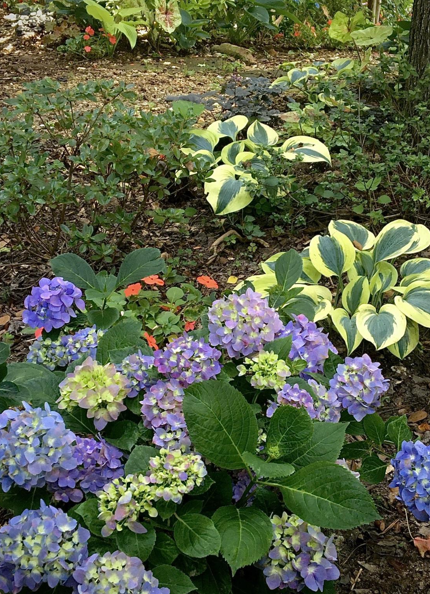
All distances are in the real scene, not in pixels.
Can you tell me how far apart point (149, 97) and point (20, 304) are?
230 cm

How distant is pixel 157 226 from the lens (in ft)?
9.80

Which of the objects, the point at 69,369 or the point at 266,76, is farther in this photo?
the point at 266,76

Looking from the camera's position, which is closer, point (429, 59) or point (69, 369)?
point (69, 369)

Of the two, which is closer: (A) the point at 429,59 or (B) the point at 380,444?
(B) the point at 380,444

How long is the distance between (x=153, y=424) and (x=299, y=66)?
4119mm

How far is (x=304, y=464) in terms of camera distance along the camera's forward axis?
114 centimetres

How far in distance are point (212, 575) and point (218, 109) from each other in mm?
3357

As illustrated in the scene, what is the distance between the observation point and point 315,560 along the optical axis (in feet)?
3.44

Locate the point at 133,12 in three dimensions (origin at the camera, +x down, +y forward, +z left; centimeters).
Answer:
(-259, 496, 74)

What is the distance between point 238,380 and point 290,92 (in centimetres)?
306

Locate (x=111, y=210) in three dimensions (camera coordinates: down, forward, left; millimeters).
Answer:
(-481, 3024, 575)

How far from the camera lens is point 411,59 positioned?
3.12 metres

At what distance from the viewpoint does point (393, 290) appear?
2.45 metres

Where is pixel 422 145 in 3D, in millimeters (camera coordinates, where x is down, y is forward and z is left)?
(-737, 2634, -1010)

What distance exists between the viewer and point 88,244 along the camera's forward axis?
8.11 ft

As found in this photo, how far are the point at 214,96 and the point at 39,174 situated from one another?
1.66 metres

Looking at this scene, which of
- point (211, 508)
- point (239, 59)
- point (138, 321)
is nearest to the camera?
point (211, 508)

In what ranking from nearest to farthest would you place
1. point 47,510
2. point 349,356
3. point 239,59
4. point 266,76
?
point 47,510 → point 349,356 → point 266,76 → point 239,59

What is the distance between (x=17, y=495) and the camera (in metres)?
1.12

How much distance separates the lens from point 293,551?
108 centimetres

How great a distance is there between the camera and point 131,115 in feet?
9.15

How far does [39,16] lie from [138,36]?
115cm
